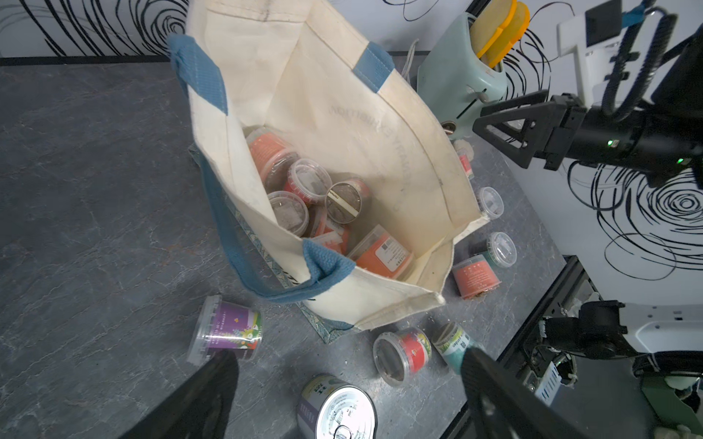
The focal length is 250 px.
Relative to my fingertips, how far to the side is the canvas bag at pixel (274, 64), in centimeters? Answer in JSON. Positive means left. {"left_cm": 9.1}
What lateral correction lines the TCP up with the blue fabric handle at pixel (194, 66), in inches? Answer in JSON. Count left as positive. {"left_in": 4.1}
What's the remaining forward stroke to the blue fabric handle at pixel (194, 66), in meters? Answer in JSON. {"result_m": 0.127}
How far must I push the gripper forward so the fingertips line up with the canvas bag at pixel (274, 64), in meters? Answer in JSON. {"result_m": 0.286}
